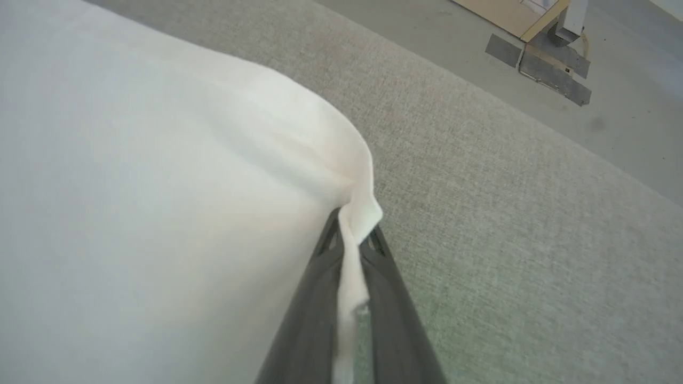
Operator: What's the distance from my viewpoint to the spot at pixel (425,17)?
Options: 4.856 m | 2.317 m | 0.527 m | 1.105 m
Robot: 0.527 m
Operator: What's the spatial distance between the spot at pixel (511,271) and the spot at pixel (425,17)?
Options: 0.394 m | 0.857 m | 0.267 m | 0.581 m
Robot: 0.581 m
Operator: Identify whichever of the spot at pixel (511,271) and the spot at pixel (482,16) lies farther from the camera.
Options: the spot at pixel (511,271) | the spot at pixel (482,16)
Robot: the spot at pixel (482,16)
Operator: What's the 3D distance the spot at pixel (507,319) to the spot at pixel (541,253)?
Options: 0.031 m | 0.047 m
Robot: 0.031 m
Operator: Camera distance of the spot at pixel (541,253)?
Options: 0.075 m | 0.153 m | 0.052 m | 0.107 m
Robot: 0.107 m
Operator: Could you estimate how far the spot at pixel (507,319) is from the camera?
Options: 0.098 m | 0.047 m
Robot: 0.098 m
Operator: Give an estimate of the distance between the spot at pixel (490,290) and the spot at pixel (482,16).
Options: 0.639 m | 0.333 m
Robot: 0.639 m
